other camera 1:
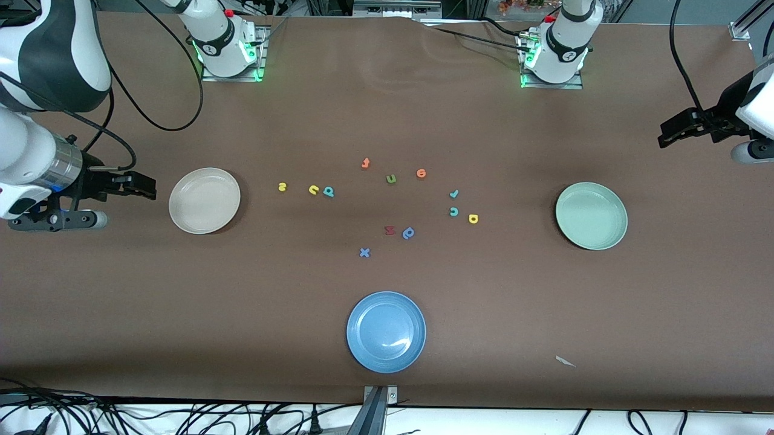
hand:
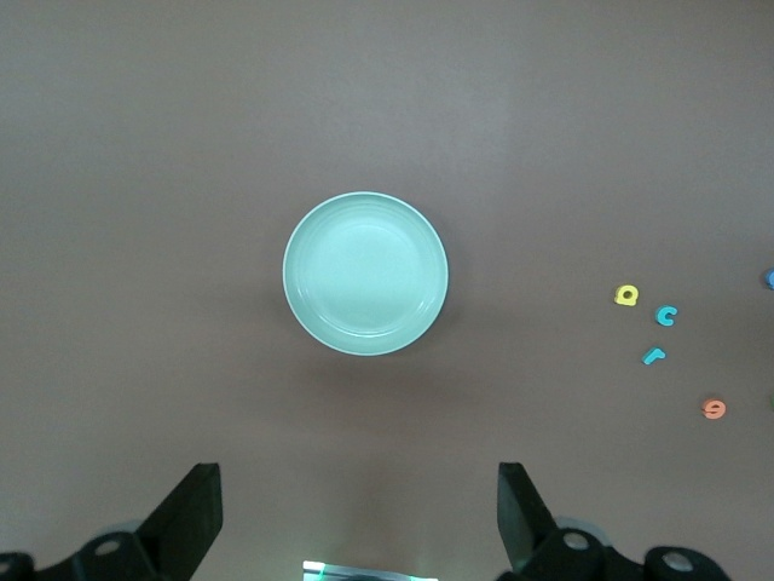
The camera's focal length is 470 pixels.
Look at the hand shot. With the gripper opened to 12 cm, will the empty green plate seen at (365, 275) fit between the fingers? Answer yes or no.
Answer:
no
